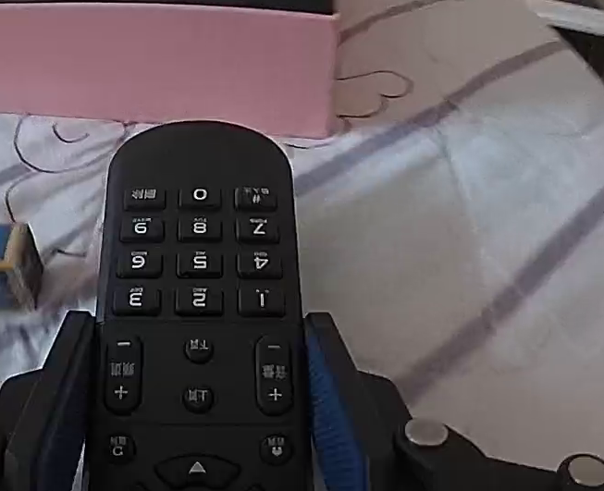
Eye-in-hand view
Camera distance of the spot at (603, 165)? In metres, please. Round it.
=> It's roughly 0.19 metres from the lens.
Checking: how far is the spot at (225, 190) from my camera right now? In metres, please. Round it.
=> It's about 0.13 metres away.
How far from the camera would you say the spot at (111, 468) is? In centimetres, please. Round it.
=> Estimated at 9 centimetres.
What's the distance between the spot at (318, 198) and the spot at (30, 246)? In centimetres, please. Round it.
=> Somewhere around 8 centimetres.
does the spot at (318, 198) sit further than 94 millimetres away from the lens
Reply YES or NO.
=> YES
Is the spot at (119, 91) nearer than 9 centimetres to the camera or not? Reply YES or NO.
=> NO
